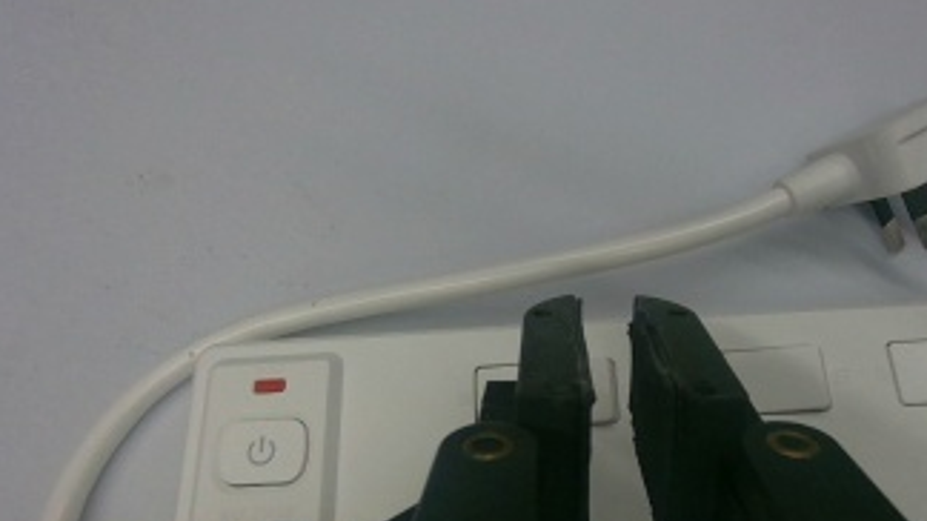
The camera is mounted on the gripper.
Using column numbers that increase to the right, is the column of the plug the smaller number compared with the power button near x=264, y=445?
No
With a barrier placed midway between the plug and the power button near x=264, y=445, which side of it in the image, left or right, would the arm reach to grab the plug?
Right
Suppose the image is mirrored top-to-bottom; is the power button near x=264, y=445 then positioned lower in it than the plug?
No
